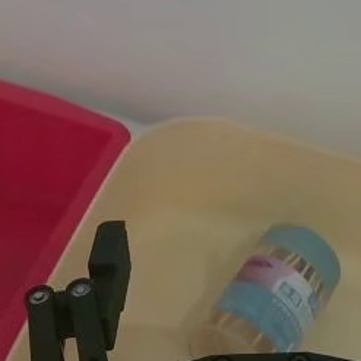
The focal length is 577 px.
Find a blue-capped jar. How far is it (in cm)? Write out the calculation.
Location: (270, 287)
Edge pixels: (232, 277), (310, 326)
Apparent span = sqrt((310 - 232)**2 + (326 - 277)**2) = 92 px
Physical span ~ 4.7 cm
Depth = focal length * physical span / apparent span = 577 * 4.7 / 92 = 29.5 cm
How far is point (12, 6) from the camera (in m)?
0.414
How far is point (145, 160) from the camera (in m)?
0.323
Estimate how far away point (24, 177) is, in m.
0.350
